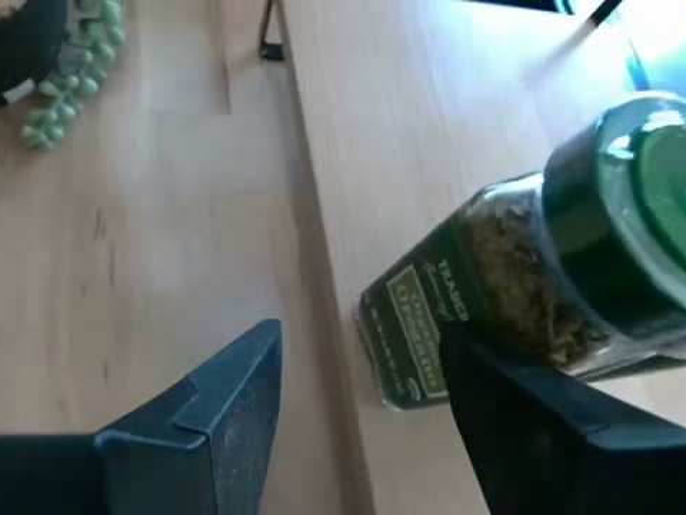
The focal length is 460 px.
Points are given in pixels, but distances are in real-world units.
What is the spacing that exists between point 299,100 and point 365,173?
43 mm

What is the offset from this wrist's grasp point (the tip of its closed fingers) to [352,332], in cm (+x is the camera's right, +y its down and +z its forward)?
(-0.2, 0.8, 5.6)

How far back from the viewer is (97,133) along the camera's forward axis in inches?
8.12

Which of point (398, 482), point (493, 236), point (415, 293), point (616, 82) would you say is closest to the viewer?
point (493, 236)

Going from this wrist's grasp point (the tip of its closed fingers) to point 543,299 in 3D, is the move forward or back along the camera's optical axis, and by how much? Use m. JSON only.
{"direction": "back", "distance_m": 0.021}

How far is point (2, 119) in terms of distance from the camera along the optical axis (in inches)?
7.64

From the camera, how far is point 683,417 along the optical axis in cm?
19.5

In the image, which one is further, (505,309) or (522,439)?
(505,309)

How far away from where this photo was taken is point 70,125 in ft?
0.667

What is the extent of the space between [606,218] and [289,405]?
148 mm

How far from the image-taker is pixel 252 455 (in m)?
0.077

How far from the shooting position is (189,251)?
201 mm

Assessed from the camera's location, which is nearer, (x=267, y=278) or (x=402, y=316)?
(x=402, y=316)

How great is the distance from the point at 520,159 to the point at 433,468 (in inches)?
5.67

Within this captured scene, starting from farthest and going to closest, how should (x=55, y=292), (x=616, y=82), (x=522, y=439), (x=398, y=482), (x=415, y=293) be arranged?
(x=616, y=82) → (x=55, y=292) → (x=398, y=482) → (x=415, y=293) → (x=522, y=439)

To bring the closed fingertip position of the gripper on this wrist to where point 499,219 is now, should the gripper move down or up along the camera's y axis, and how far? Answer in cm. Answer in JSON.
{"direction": "up", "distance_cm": 2.6}

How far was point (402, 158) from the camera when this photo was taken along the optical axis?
20.0 centimetres

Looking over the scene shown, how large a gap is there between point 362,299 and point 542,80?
173 mm

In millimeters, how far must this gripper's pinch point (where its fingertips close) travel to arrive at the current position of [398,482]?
70

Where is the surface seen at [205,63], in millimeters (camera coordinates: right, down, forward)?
(-73, -102, 240)

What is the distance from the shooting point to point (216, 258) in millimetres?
203

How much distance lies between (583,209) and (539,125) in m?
0.176

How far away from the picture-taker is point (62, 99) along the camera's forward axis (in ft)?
0.649

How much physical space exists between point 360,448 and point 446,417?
33 mm

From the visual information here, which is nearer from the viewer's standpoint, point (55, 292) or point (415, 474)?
point (415, 474)

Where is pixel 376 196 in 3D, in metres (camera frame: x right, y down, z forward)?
(0.013, -0.025, 0.189)

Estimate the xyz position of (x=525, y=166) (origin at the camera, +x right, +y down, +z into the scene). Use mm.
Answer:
(85, -43, 221)
